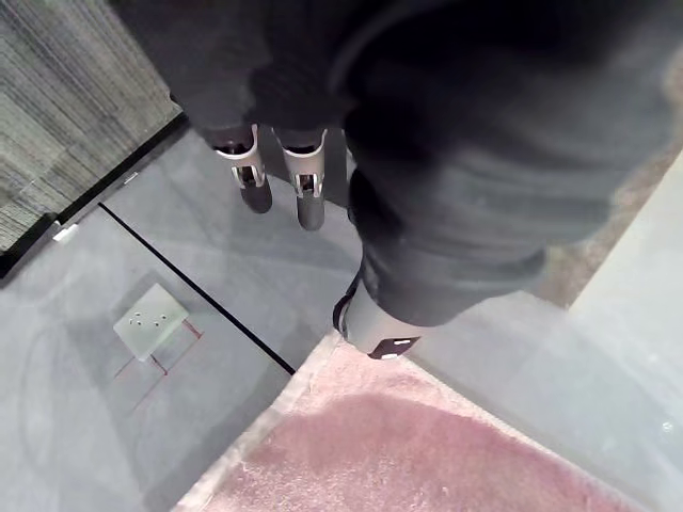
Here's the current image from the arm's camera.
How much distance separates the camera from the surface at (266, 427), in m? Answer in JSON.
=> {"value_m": 0.282}
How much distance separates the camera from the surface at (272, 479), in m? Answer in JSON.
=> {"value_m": 0.251}
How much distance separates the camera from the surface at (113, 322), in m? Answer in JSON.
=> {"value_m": 0.455}
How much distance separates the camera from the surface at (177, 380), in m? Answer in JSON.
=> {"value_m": 0.386}
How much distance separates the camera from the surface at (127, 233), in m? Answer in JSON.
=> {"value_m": 0.546}
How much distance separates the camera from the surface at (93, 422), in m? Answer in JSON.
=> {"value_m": 0.385}
